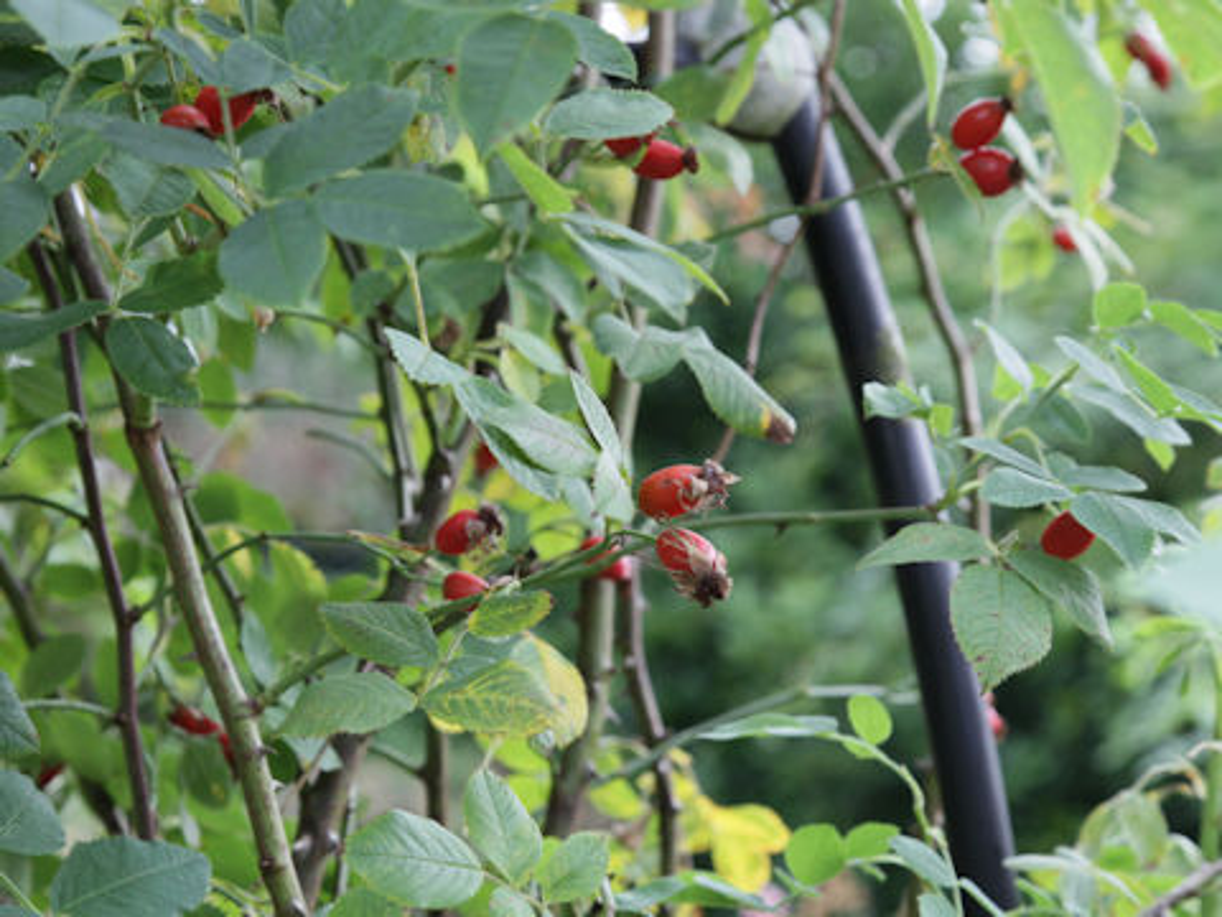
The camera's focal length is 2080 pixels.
Check the photo: how much farther is the black pipe seen at (897, 490) than the green leaf seen at (398, 210)? Use inches. Round it. Format: JSON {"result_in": 13}
How big is the depth gap between the spot at (1118, 42) and the thorny stem seen at (100, 541)? Use inches. Round it. Format: JSON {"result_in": 7}
At what distance from the camera does the red rose hip seen at (683, 490) appear? Use inches. Round it. Format: JSON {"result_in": 24}
